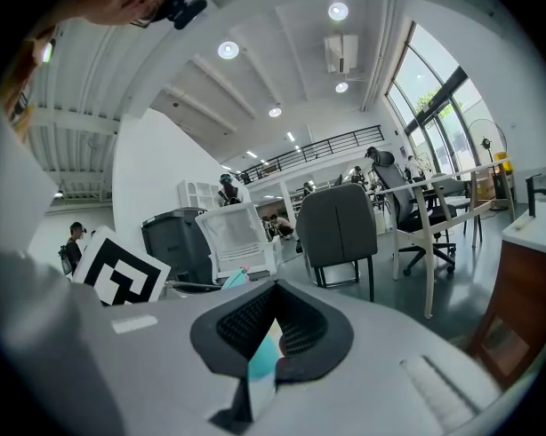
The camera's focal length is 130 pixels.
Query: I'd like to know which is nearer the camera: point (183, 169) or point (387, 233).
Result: Of point (183, 169) and point (387, 233), the one in front from the camera's view is point (387, 233).
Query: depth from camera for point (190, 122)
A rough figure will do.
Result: Along the camera's viewing axis, point (190, 122) is 4.5 metres out.
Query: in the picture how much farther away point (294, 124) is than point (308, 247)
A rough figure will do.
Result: Taking point (308, 247) as the reference, point (294, 124) is farther away by 4.3 metres.
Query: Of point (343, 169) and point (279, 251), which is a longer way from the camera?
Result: Seen from the camera, of point (343, 169) and point (279, 251) the further one is point (343, 169).
